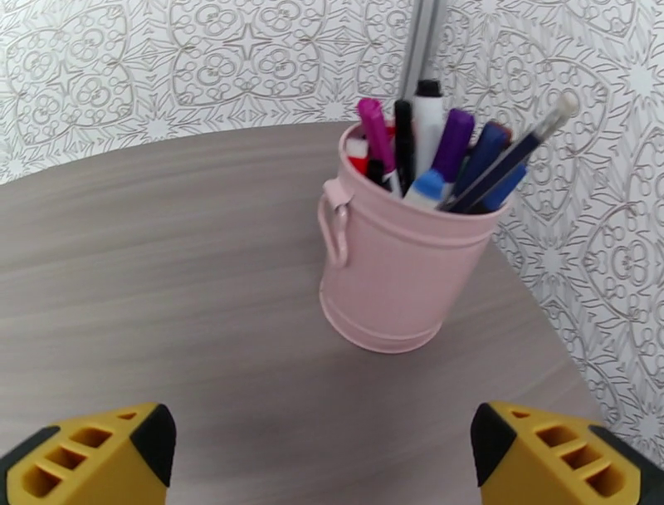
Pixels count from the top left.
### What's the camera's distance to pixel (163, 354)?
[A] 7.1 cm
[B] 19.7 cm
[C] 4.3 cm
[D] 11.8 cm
[B] 19.7 cm

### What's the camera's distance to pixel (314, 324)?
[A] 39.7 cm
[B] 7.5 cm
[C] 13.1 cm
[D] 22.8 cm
[D] 22.8 cm

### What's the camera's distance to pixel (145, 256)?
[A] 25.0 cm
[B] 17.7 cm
[A] 25.0 cm

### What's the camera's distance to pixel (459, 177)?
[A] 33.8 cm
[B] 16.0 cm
[B] 16.0 cm

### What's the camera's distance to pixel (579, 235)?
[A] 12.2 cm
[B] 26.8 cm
[B] 26.8 cm

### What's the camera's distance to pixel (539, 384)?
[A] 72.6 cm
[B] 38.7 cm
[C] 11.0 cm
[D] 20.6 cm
[D] 20.6 cm

